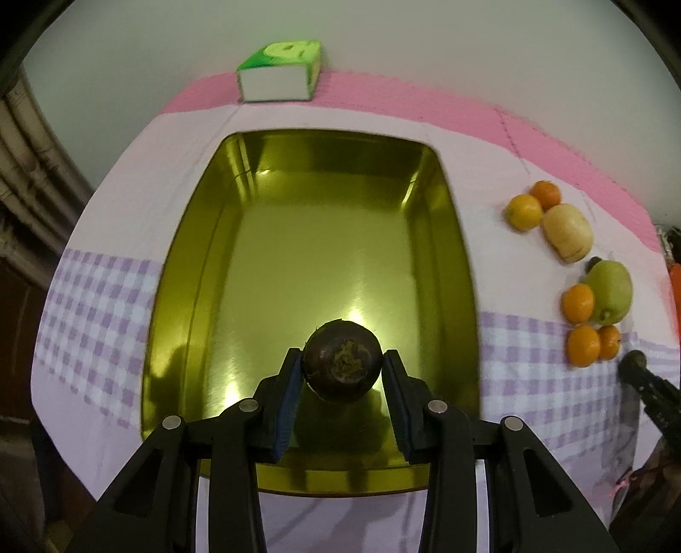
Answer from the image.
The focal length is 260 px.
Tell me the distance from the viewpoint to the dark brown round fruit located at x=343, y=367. About 0.11 m.
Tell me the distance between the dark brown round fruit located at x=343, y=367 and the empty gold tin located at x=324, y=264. About 0.09 m.
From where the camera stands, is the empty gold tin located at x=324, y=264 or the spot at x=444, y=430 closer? The spot at x=444, y=430.
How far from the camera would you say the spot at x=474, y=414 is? About 0.11 m.
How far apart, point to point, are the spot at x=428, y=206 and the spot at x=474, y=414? About 0.16 m.
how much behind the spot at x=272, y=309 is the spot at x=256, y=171 About 0.04 m.
